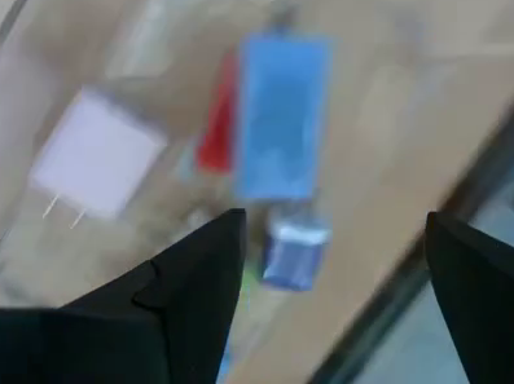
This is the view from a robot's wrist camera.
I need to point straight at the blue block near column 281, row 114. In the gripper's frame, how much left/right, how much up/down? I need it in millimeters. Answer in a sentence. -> In the gripper's own frame, pointing the fingers straight at the blue block near column 281, row 114 calls for a shift of 15 mm left and 21 mm up.
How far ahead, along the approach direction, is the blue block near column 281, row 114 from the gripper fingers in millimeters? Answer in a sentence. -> The forward distance from the fingertips along the tool axis to the blue block near column 281, row 114 is 39 mm.
